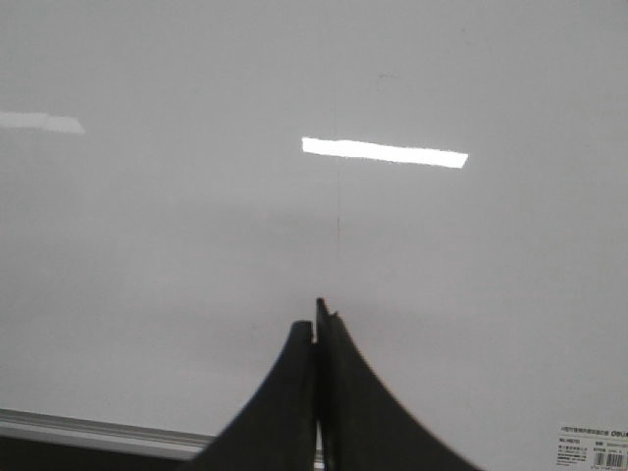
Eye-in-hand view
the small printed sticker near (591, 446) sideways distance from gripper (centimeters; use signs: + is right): +18
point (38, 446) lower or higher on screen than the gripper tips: lower
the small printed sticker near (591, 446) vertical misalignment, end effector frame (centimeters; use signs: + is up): -18
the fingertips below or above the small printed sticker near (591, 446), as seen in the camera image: above
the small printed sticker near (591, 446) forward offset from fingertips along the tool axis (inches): 6
